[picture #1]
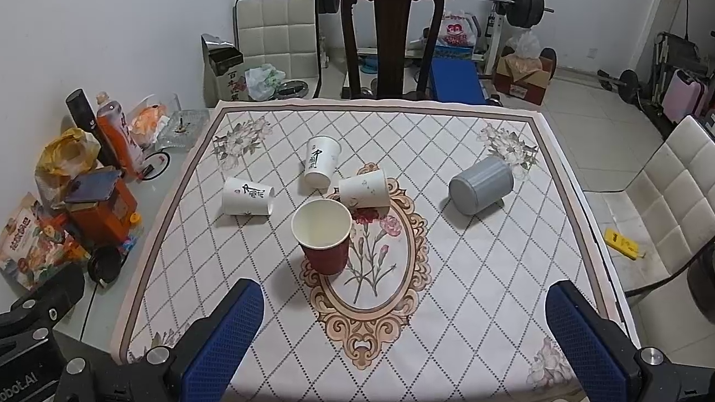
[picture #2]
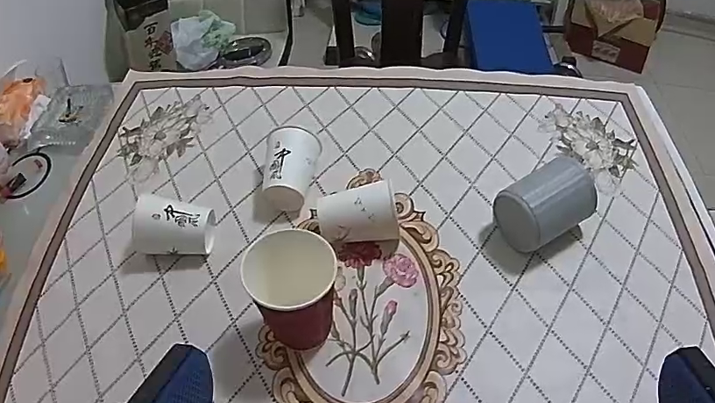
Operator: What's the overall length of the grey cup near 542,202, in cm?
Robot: roughly 12.5 cm
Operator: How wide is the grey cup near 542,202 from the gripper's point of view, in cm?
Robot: roughly 7.8 cm
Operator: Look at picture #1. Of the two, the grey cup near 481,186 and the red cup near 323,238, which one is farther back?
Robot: the grey cup
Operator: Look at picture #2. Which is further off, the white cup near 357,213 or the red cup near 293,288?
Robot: the white cup
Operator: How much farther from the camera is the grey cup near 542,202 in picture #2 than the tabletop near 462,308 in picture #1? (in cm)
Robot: 7.9 cm
